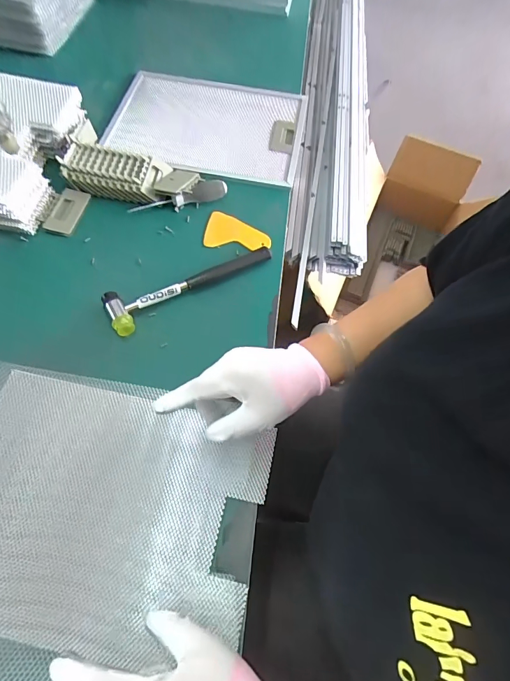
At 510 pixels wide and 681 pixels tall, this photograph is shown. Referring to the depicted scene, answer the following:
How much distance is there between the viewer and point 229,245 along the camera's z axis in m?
0.607

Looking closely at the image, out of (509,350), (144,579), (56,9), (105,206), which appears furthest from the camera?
(56,9)

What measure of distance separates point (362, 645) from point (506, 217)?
0.989 ft

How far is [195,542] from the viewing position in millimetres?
414

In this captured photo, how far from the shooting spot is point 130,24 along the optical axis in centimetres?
96.6

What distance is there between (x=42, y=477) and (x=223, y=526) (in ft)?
0.621

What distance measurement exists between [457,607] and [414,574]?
2.7 cm

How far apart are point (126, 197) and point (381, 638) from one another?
0.621 m

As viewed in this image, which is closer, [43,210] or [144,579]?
[144,579]

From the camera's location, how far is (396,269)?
1326 millimetres

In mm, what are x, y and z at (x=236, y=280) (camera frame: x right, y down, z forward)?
(-27, -88, 580)

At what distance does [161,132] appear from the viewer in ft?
3.020

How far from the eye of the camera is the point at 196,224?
62.7cm

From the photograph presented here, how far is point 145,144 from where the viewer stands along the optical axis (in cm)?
95.8

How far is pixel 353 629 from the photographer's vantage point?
254mm

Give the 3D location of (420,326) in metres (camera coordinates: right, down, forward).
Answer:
(0.123, -0.010, 0.298)

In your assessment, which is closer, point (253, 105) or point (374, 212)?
point (253, 105)

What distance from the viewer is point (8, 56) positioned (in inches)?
31.01

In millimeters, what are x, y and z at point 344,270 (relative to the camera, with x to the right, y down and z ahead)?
(183, -145, 823)

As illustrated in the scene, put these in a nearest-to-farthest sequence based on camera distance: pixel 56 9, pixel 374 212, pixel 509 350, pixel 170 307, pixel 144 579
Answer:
pixel 509 350
pixel 144 579
pixel 170 307
pixel 56 9
pixel 374 212

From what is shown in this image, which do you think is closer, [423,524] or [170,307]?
[423,524]

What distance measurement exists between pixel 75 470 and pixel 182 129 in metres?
0.787

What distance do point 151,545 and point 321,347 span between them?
266 millimetres
